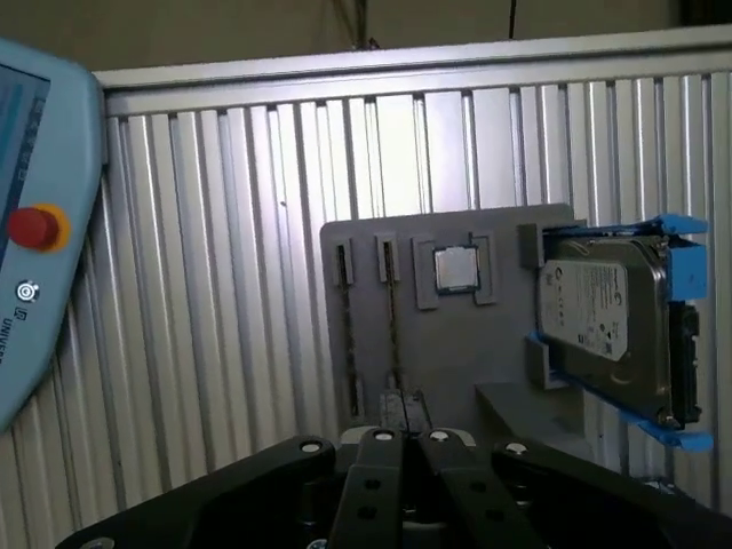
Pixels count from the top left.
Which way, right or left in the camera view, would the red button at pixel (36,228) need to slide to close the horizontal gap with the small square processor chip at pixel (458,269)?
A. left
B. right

B

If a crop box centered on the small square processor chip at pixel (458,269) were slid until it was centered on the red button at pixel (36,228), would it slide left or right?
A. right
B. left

B

